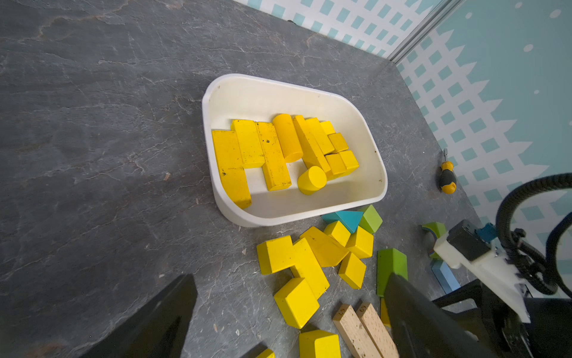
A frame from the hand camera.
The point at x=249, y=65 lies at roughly 337 millimetres from the camera.
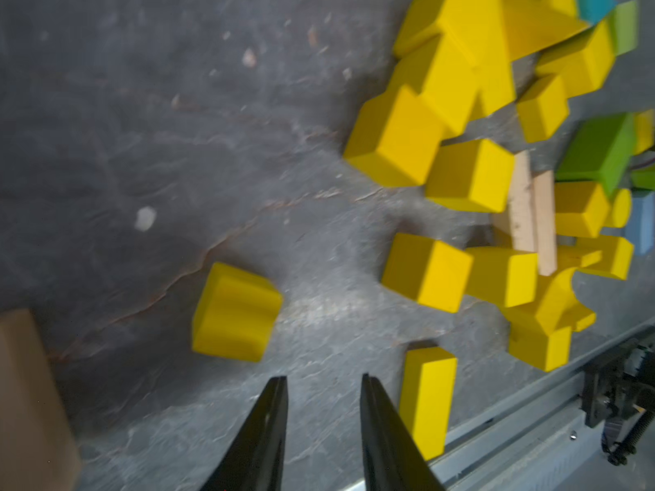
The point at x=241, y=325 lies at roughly 96 millimetres from the camera.
